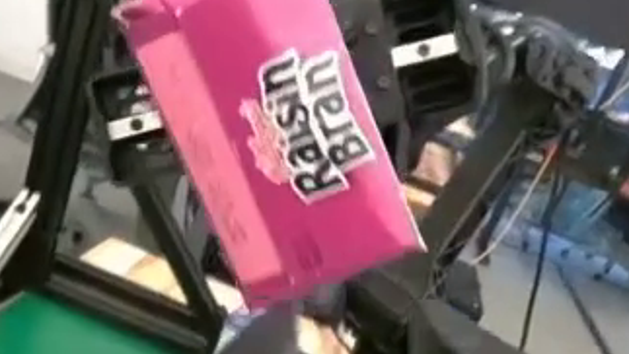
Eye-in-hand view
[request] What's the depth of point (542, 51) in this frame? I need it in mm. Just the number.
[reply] 522
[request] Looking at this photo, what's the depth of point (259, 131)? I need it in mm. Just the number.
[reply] 129
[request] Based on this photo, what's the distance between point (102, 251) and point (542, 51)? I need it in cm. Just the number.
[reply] 53.9
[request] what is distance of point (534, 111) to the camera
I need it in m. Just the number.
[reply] 0.554
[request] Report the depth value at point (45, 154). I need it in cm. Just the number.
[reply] 59.6
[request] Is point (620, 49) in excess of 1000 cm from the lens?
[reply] no
